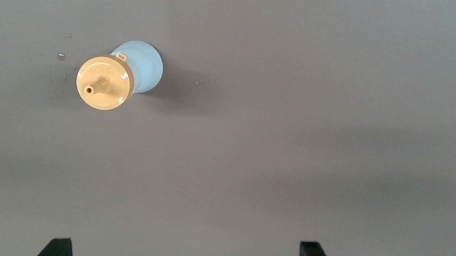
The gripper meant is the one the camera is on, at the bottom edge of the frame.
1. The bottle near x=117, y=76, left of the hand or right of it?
left
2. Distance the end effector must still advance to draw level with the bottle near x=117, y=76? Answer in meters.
0.220 meters
